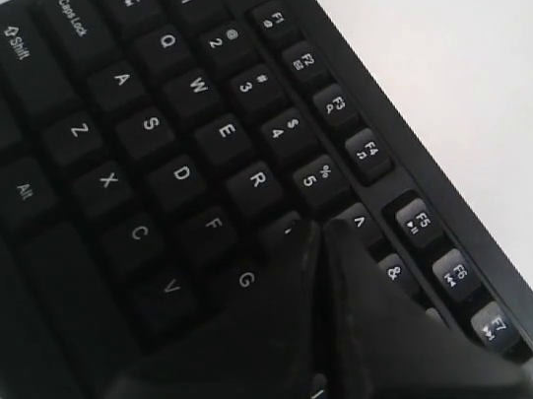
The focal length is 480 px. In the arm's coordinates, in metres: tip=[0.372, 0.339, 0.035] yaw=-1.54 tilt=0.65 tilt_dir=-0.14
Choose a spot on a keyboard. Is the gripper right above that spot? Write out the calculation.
Keyboard: pixel (191, 110)
Spot straight below the gripper: (304, 281)
Offset right in the picture ≈ -0.038 m
Offset up in the picture ≈ 0.053 m
Picture right, in the arm's axes = (cos(yaw), sin(yaw)) = (cos(-1.54), sin(-1.54)) = (0.031, -1.000)
Picture up, in the arm's axes = (-sin(yaw), cos(yaw)) = (1.000, 0.031)
Move = offset right × picture right + offset up × picture up = -0.038 × (0.031, -1.000) + 0.053 × (1.000, 0.031) = (0.052, 0.040) m
Goal = tip + move = (0.372, 0.339) + (0.052, 0.040) = (0.424, 0.379) m
Distance to move = √(0.052² + 0.040²) = 0.066 m
Lined up (within 0.02 m)? 0.066 ≥ 0.02, so no
